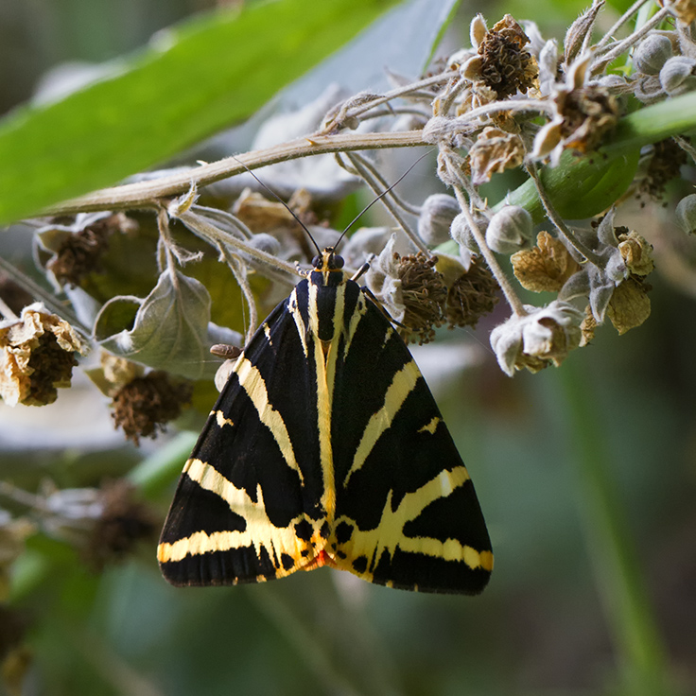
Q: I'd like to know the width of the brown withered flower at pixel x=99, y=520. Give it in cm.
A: About 0.9 centimetres, judging by the image.
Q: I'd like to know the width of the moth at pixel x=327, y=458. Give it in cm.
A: About 2.5 centimetres, judging by the image.
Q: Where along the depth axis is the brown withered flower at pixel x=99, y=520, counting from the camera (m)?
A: I'd estimate 0.134 metres.
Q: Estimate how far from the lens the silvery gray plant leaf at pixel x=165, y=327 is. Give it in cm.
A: I'd say 10.2 centimetres.
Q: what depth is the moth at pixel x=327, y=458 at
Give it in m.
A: Roughly 0.107 metres from the viewpoint.
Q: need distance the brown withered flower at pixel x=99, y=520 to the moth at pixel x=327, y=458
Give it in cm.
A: I get 3.6 centimetres.
